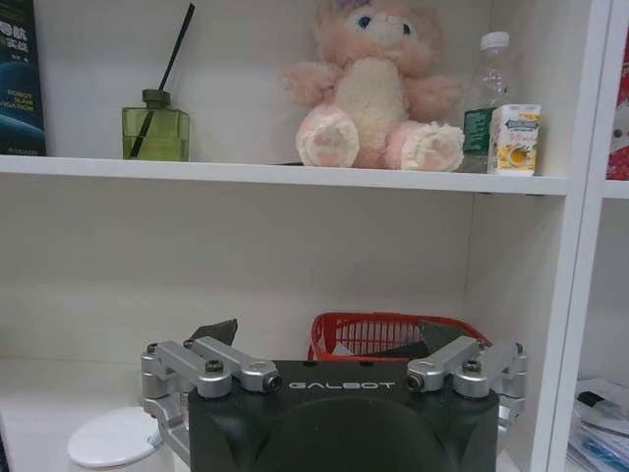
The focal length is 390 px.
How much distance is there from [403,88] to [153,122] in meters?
0.372

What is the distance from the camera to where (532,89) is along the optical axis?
0.463 metres

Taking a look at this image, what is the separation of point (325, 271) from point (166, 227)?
27.9 centimetres

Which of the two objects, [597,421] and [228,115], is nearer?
[597,421]

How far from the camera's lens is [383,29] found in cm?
49.9

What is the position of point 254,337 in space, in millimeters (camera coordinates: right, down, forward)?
(-98, 173, 668)

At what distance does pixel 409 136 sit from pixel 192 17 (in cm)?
40.8

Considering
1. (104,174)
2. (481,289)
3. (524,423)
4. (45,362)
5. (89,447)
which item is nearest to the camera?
(89,447)

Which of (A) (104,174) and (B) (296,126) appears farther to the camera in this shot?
(B) (296,126)

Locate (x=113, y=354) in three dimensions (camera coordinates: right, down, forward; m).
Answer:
(-0.350, 0.206, 0.677)

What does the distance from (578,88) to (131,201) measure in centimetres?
63.3

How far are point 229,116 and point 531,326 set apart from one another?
0.522 meters

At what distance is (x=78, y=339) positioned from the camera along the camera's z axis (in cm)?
67.6

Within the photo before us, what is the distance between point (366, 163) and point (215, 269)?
0.318 m

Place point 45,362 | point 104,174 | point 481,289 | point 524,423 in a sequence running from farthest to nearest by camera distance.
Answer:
point 45,362 > point 481,289 > point 524,423 > point 104,174

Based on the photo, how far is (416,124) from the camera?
461mm

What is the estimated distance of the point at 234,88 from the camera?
0.614m

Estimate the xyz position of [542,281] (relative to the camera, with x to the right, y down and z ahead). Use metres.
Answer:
(0.261, 0.049, 0.431)

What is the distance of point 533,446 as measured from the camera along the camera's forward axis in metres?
0.431

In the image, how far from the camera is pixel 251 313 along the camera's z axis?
66.2 cm

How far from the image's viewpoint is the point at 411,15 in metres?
0.523

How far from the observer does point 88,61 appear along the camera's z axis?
0.610 meters

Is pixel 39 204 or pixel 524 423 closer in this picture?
pixel 524 423
